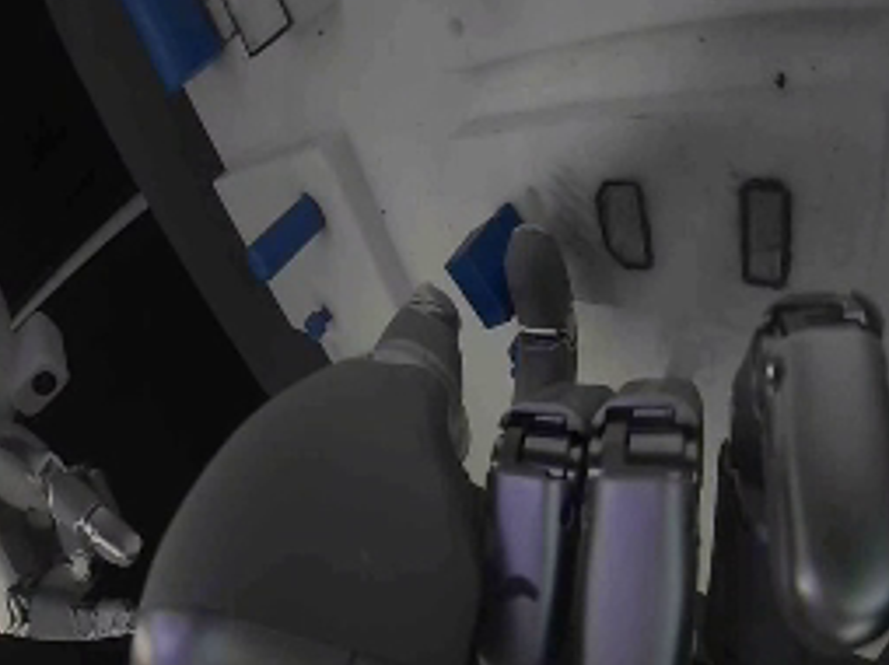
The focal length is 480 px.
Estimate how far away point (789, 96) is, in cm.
7.8
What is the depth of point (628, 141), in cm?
10.5
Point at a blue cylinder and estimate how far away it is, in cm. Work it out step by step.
Pixel: (302, 222)
Opposite edges: (252, 273), (316, 208)
Size in pixels = sqrt((316 - 252)^2 + (273 - 208)^2) = 91 px
Actual size ≈ 3.7 cm
Depth = focal length * actual size / size in pixels = 480 * 3.7 / 91 = 19.5 cm
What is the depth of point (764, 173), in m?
0.086
